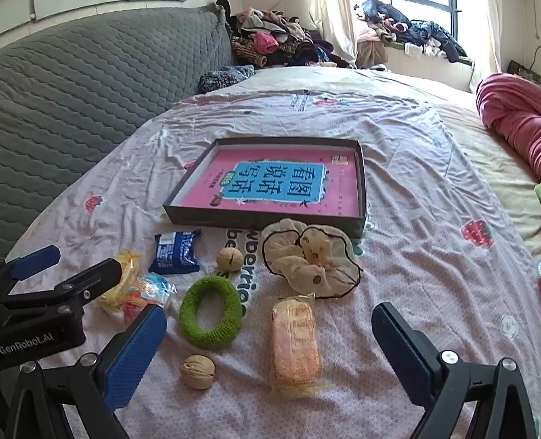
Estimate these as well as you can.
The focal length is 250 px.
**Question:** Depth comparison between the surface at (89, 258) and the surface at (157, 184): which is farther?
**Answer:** The surface at (157, 184) lies farther out.

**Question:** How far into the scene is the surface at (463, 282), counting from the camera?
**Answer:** About 0.225 m.

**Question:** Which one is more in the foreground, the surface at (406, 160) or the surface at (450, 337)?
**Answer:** The surface at (450, 337).

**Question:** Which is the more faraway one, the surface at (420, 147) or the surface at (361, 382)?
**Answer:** Looks like the surface at (420, 147).

